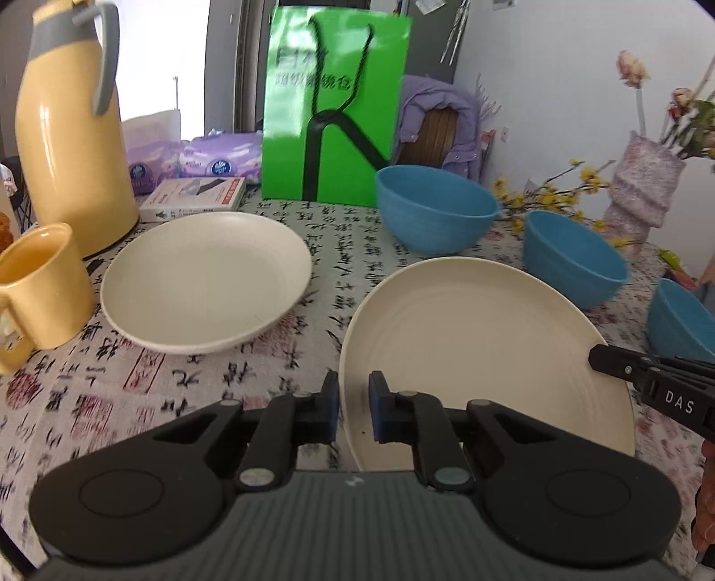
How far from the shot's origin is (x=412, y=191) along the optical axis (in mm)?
418

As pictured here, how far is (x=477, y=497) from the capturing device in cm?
5.4

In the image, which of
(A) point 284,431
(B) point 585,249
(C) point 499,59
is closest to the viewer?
(A) point 284,431

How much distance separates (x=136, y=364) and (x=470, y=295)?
253 mm

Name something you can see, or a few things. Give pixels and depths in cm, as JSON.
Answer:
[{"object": "cream plate", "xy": [483, 353], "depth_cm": 21.1}, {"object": "patterned tablecloth", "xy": [340, 259], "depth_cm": 35.0}]

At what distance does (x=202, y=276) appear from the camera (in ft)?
0.984

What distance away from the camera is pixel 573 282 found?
0.288 m

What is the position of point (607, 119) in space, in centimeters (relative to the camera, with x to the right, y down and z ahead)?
(92.5, -66.0, 83.3)

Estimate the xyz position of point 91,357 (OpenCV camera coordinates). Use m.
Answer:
(-0.214, 0.048, 0.205)

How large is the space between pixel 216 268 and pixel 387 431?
271 millimetres

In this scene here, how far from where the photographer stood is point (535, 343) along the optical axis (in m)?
0.213

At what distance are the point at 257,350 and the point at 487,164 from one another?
201.9 cm

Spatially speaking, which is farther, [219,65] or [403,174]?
[219,65]

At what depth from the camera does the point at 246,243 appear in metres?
0.337

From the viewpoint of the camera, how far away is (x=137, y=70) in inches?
68.67

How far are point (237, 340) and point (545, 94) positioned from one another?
1730mm

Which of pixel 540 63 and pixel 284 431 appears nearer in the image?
pixel 284 431

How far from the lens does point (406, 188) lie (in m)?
0.414
